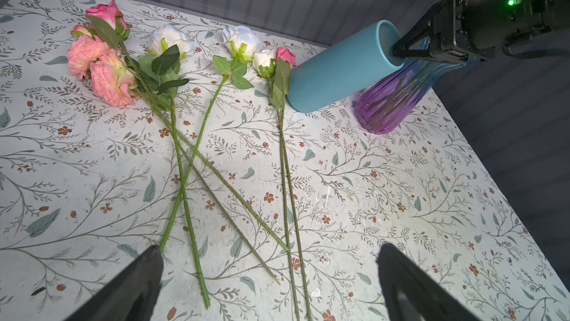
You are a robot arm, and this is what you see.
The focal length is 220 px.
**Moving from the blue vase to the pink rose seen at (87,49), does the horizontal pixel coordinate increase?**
No.

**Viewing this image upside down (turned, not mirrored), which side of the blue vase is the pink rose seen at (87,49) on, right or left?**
Right.

